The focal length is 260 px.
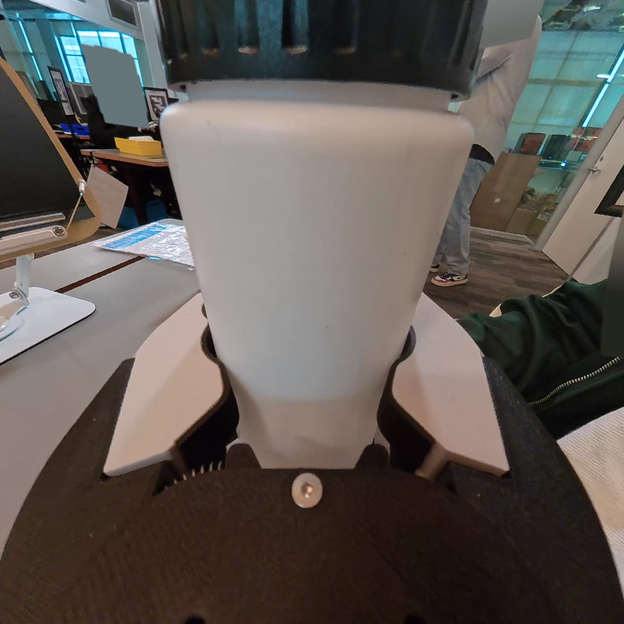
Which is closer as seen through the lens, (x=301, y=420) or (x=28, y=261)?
(x=301, y=420)

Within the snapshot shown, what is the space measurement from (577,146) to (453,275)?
118.62 inches

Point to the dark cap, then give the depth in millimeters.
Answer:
(317, 50), 40 millimeters

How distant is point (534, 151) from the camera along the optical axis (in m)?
3.656

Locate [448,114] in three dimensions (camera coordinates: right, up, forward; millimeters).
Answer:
(26, 38, 50)

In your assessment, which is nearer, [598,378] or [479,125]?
[598,378]

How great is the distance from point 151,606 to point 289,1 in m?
0.089

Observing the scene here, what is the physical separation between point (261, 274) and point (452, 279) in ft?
7.964

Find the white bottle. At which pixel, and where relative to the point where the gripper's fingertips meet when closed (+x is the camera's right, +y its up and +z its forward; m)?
[310, 236], offset (0.001, 0.006, -0.092)

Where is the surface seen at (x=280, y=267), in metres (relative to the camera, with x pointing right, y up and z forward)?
(-0.007, 0.010, 0.057)

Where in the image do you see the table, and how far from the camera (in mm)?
(101, 320), 409 mm

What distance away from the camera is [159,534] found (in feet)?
0.146

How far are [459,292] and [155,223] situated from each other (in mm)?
2154

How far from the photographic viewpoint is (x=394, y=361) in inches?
3.44

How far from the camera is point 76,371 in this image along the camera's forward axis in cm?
32.8

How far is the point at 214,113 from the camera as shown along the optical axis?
1.80 inches

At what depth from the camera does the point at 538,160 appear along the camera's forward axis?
3329 millimetres

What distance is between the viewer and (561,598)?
4.1 cm

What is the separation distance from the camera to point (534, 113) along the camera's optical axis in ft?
12.498

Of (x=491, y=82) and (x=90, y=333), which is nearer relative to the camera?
(x=90, y=333)
